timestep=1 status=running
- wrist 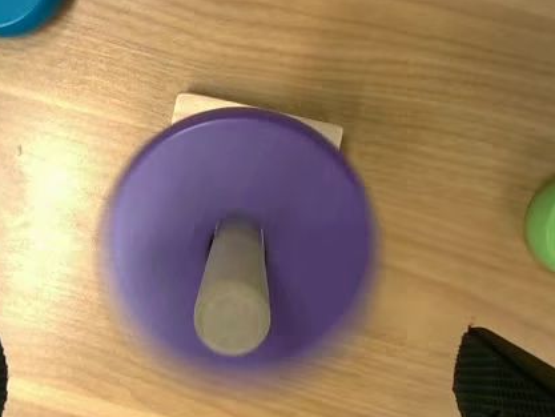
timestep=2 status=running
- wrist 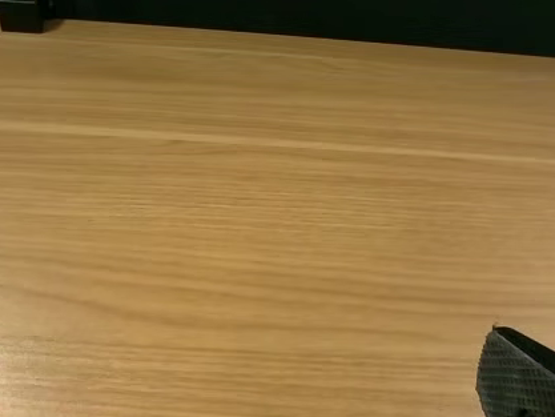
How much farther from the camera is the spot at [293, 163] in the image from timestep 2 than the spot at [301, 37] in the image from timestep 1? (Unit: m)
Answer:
0.136 m
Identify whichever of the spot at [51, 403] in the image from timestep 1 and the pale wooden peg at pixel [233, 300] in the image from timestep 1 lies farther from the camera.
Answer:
the spot at [51, 403] in the image from timestep 1
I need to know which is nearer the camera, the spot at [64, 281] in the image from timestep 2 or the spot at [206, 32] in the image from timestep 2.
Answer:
the spot at [64, 281] in the image from timestep 2
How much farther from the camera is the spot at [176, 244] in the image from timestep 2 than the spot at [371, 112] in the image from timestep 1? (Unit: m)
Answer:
0.044 m
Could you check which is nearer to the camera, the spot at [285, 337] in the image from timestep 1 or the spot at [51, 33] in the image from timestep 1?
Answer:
the spot at [285, 337] in the image from timestep 1
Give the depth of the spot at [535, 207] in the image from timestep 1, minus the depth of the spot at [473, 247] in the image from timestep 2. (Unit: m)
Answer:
-0.071 m
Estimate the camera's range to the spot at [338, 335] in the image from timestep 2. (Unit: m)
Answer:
0.285 m
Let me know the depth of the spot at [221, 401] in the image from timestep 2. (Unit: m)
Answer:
0.246 m
